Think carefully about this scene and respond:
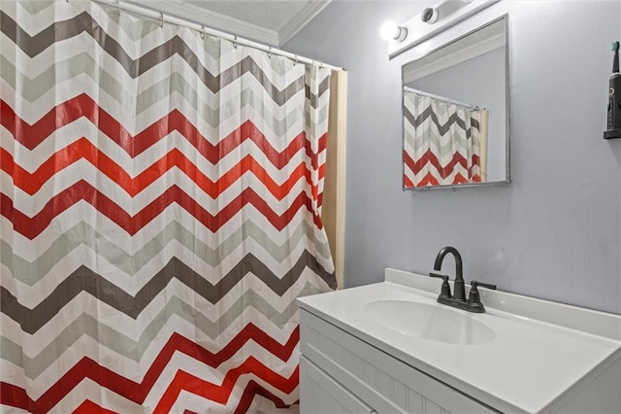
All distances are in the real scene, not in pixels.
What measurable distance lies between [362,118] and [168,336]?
1.41 m

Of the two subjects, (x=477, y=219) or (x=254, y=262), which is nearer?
(x=477, y=219)

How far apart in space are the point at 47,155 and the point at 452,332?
5.24 feet

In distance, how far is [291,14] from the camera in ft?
7.23

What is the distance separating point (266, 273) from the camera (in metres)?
1.72

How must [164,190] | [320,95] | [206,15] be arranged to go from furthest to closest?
[206,15], [320,95], [164,190]

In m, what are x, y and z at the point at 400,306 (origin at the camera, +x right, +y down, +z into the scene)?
(0.34, 0.38, 1.31)

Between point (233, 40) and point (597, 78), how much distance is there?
1419 mm

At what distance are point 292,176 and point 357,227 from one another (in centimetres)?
44

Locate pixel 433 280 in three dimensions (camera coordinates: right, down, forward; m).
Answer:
(0.49, 0.30, 1.38)

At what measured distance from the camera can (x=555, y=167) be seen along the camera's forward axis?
3.42ft

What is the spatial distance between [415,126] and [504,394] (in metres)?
1.09

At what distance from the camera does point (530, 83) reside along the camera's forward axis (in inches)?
43.6

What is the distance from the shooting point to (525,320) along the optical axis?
1.07 metres

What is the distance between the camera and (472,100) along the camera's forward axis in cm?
127

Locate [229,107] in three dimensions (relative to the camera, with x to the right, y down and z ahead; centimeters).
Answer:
(-39, -48, 163)

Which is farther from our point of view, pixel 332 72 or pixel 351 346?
pixel 332 72

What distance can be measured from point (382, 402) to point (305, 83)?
1.54m

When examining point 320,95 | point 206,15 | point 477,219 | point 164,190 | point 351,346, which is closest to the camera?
point 351,346

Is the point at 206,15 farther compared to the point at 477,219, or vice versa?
the point at 206,15

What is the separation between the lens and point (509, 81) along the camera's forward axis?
1149 millimetres

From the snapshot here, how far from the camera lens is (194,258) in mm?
1573

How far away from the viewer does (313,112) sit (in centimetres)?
184
